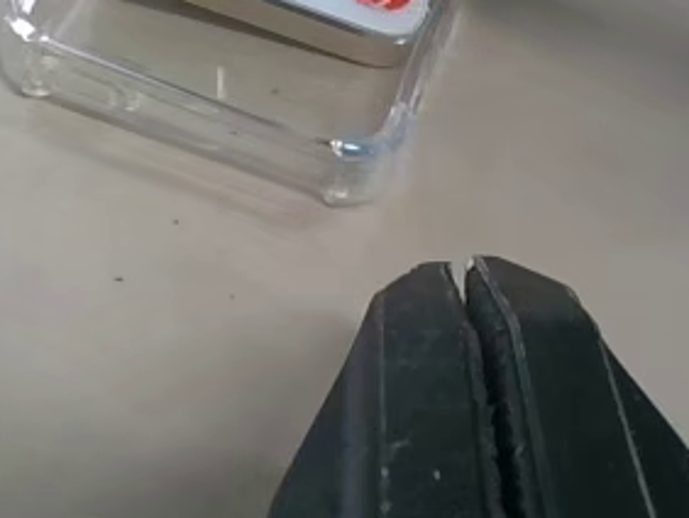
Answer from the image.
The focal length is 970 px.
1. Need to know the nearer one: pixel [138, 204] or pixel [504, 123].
Pixel [138, 204]
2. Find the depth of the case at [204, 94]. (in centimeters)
About 14.0 cm
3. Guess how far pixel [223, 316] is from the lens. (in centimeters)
About 11.8 cm
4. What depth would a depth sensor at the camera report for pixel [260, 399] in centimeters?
About 11.1 cm
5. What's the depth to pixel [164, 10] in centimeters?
About 14.7 cm
